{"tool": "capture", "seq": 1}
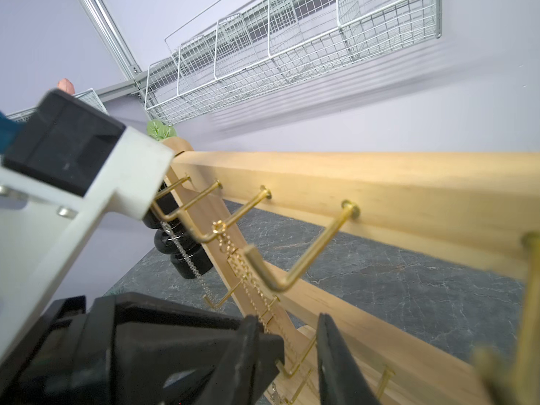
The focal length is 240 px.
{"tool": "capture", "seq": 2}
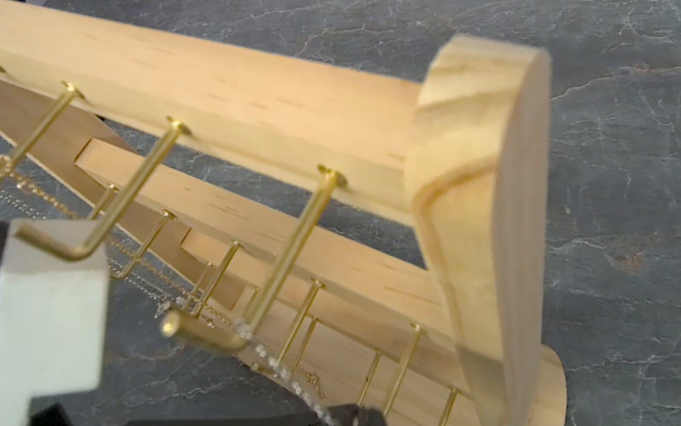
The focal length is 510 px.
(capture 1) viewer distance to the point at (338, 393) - 65 mm.
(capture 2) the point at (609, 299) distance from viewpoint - 315 mm.
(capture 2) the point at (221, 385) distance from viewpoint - 369 mm.
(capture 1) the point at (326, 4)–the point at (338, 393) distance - 516 mm.
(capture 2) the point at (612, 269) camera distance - 322 mm.
